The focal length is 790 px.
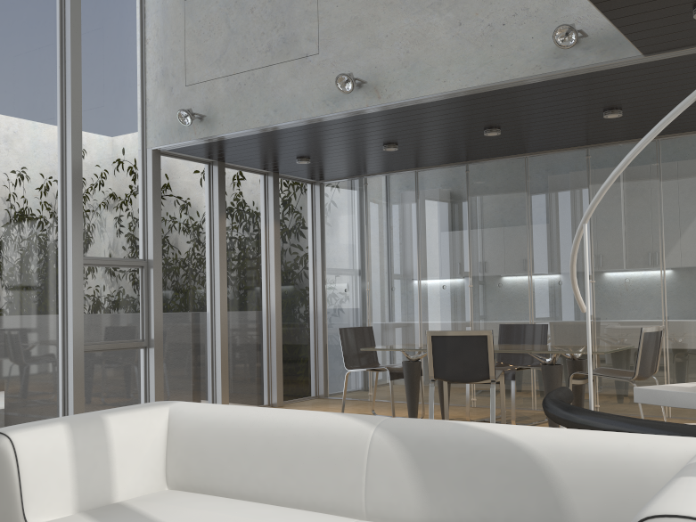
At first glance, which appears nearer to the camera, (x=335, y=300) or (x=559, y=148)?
(x=559, y=148)

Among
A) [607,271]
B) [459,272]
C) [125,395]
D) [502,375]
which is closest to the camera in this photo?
[502,375]

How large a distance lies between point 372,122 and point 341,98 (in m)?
0.47

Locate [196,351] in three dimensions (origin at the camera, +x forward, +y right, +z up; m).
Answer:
(8.12, -1.56, -0.93)

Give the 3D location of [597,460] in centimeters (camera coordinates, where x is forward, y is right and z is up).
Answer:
(241, 76, -61)

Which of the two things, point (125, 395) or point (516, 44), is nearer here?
point (516, 44)

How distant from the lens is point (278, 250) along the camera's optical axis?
9136 millimetres

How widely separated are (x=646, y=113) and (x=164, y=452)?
5076mm

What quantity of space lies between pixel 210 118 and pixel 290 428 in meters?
4.65

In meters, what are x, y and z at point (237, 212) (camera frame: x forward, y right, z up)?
(8.75, -1.22, 0.54)

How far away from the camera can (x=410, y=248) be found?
30.1ft

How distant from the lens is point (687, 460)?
7.53 feet

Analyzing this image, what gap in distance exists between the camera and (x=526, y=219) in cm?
840

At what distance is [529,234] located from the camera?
8.37m

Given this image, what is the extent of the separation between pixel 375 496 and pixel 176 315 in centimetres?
544

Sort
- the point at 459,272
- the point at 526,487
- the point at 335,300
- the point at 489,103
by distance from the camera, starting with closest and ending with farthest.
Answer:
the point at 526,487 → the point at 489,103 → the point at 459,272 → the point at 335,300

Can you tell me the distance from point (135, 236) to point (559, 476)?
5814 millimetres

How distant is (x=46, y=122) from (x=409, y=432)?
519 centimetres

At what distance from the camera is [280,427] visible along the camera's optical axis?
311 cm

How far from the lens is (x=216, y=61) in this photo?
23.5 ft

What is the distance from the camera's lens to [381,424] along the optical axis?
2910mm

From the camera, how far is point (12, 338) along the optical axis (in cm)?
641

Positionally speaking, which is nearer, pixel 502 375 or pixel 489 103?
pixel 489 103
